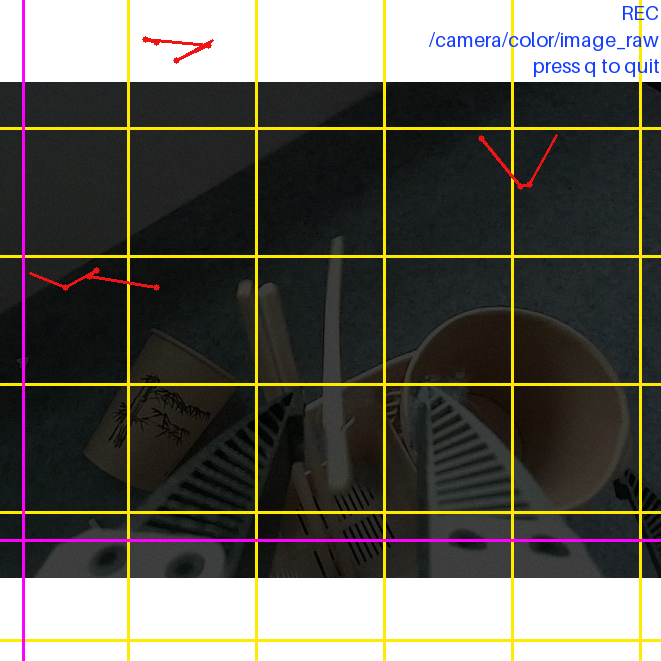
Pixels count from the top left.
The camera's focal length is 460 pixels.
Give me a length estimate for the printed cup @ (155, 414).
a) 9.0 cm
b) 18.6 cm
a
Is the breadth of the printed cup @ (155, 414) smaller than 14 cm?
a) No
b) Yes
b
